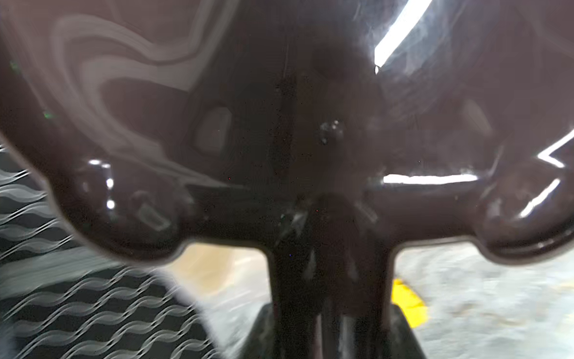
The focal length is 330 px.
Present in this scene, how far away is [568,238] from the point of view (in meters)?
0.068

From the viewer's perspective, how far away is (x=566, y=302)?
0.953ft

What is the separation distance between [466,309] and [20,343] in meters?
0.713

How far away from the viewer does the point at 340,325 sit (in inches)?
2.85

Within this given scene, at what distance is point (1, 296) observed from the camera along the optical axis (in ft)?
2.235

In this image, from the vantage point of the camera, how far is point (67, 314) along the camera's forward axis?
28.30 inches

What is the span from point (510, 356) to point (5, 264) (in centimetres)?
82.3

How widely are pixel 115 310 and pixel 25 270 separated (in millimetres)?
172

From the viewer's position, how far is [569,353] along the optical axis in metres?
0.294

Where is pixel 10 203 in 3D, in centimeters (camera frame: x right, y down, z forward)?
(-45.9, 3.1, 63.9)

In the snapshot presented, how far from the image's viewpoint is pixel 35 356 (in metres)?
0.648

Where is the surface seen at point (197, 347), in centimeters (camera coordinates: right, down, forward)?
(-17.8, 32.0, 76.1)

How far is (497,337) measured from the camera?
1.110 ft

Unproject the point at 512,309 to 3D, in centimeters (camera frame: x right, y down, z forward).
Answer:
(23.6, 12.7, 32.5)

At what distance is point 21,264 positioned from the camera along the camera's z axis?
717 millimetres
